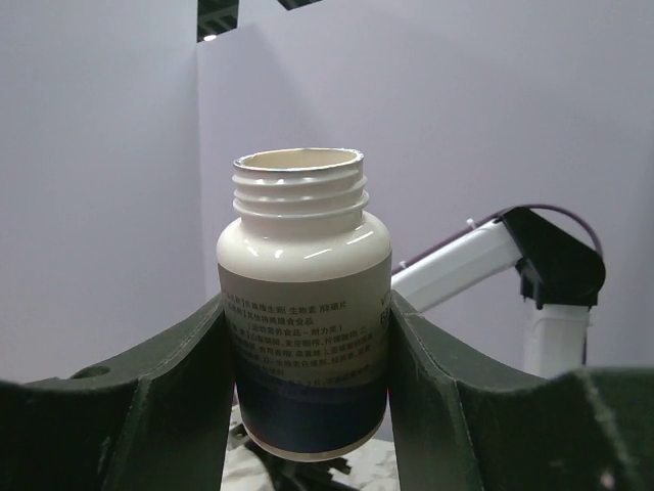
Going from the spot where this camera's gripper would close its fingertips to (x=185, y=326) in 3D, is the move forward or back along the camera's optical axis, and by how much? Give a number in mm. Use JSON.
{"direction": "back", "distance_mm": 43}

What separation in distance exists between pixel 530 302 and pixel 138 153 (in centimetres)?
78.6

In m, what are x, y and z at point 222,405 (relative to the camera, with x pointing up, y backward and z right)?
(-0.046, -0.118, -0.032)

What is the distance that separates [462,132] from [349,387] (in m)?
0.66

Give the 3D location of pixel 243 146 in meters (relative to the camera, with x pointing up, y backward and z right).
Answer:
(0.234, -0.904, -0.195)

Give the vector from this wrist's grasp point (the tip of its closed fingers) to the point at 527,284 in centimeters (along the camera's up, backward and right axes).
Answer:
(-2.1, -30.5, 23.2)

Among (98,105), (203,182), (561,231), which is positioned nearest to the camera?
(561,231)

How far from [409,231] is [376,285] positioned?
656 mm

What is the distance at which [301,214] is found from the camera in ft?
0.31

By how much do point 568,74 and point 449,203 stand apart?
10.16 inches

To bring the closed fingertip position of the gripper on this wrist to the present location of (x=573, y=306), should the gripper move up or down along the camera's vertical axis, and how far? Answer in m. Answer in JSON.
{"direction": "down", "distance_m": 0.042}

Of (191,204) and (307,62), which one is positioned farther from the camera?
(191,204)

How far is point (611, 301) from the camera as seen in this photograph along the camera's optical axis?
604 millimetres

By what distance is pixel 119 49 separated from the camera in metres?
0.78

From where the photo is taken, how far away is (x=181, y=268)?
0.98m

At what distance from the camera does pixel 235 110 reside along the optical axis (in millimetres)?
901

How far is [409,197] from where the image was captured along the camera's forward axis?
0.74 metres

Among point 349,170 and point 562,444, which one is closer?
point 562,444

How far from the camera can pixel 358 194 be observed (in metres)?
0.10

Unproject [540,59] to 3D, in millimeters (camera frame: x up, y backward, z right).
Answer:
(292, -608, 323)

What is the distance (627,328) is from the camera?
60.0cm

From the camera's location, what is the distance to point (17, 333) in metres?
0.64

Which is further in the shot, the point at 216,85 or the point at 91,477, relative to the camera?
the point at 216,85

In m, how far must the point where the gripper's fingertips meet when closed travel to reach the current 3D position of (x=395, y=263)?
0.63

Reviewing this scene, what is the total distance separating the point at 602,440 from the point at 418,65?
756 mm

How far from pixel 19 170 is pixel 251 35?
20.32 inches

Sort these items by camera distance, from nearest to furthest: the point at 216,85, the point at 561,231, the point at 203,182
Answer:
the point at 561,231 < the point at 216,85 < the point at 203,182
